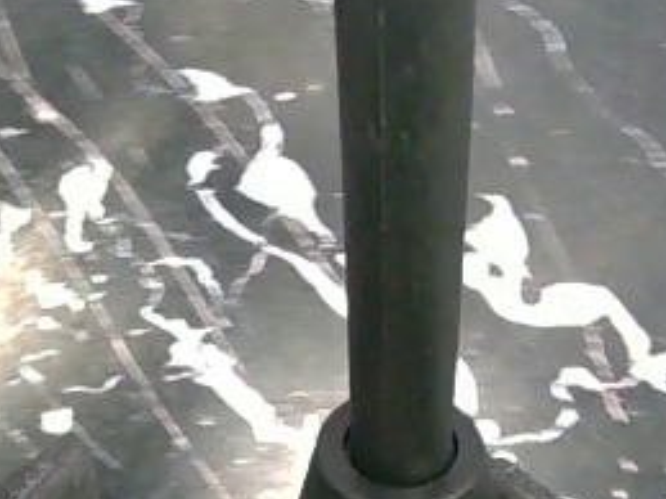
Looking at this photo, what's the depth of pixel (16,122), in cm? 24.3 centimetres.
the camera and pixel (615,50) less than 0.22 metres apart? No.
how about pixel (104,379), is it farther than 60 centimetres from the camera No.
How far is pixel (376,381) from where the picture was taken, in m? 0.103 metres.
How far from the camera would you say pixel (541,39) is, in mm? 287 millimetres.
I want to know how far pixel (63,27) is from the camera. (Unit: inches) 9.8 inches.
